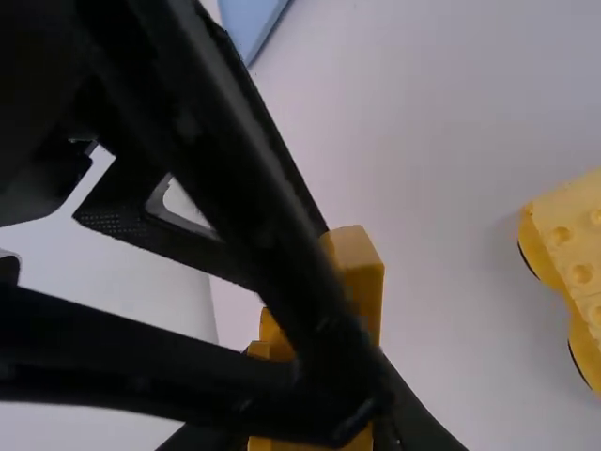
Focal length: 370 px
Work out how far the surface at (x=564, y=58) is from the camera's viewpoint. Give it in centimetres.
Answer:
Roughly 17.9 centimetres
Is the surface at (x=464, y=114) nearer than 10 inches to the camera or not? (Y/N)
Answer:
Y
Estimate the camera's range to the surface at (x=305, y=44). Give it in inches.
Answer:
Roughly 13.9 inches
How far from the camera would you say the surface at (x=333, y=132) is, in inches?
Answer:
Roughly 12.4 inches
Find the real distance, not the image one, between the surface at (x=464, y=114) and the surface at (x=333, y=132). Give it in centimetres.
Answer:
Roughly 11.9 centimetres
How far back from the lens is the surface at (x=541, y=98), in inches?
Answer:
Roughly 7.3 inches
